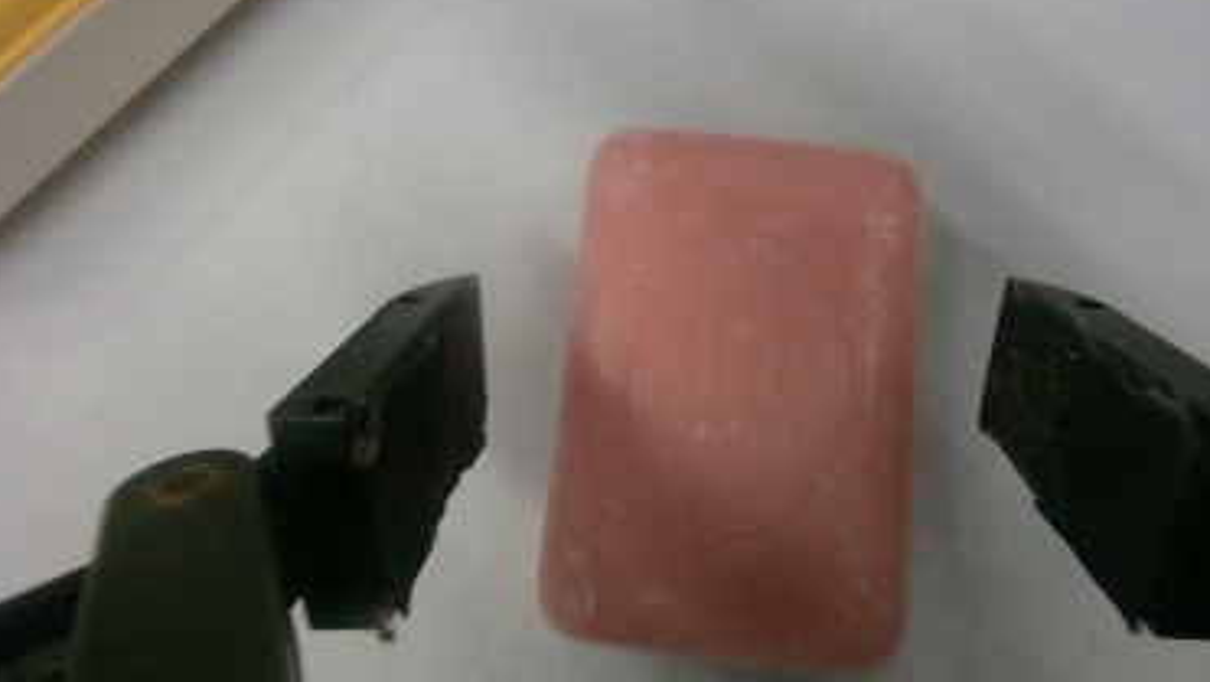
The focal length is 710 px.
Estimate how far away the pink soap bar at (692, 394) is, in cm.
10.3
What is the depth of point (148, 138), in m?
0.140
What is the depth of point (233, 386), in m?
0.131
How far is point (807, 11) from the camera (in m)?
0.144
